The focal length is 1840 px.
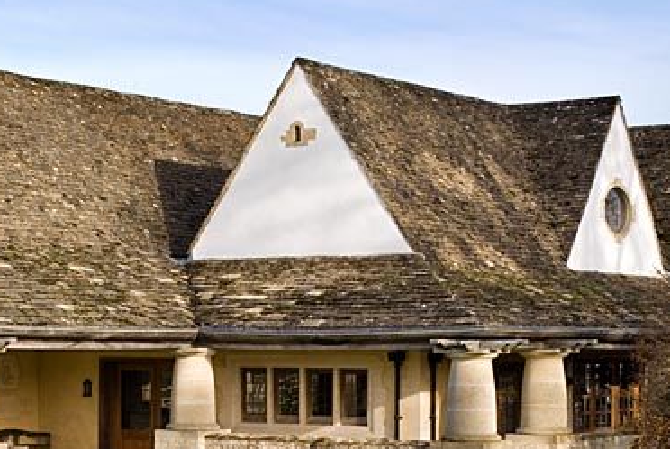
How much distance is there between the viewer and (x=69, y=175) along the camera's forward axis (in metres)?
33.8

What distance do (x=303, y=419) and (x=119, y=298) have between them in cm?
398

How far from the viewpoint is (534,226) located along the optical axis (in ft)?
117

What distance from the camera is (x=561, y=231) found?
35.9 m

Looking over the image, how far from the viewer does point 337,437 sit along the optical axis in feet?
103

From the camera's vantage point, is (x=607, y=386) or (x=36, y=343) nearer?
(x=36, y=343)

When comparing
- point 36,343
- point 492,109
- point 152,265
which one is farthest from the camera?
point 492,109

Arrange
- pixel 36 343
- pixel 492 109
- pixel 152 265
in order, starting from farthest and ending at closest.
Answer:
pixel 492 109 → pixel 152 265 → pixel 36 343

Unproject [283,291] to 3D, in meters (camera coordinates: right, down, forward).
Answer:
(-0.87, 1.13, 31.14)

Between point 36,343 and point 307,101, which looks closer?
point 36,343

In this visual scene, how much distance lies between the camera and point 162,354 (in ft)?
108

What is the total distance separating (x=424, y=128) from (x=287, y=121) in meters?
4.05

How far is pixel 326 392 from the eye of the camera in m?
31.7

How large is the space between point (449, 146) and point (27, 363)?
30.2 feet

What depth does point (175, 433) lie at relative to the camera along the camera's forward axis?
97.8 ft

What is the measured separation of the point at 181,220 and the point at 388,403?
6174 mm

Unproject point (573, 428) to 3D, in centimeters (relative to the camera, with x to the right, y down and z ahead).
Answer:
(435, 372, 3400)

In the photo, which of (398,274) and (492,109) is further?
(492,109)

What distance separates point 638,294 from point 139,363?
9559mm

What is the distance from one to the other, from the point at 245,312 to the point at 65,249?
3368 millimetres

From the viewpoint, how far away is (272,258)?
32.5 meters

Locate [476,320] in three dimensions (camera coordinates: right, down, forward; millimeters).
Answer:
(2154, 1459, 28308)

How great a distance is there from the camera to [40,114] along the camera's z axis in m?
35.1
